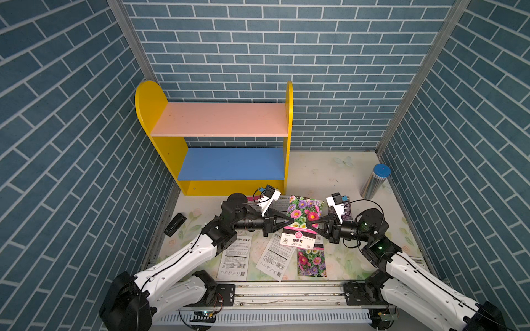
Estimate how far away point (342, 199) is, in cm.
63.9
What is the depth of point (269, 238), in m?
0.891
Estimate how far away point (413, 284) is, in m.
0.511
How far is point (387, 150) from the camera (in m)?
1.208
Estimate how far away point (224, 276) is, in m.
0.796
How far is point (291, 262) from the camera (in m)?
0.830
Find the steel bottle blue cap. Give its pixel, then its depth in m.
(376, 178), 0.901 m
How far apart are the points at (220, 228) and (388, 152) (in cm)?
105.9
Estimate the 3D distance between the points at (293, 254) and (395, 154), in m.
0.783
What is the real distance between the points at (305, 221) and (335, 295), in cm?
34.5
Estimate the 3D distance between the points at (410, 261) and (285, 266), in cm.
44.8
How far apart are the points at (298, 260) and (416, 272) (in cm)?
42.7
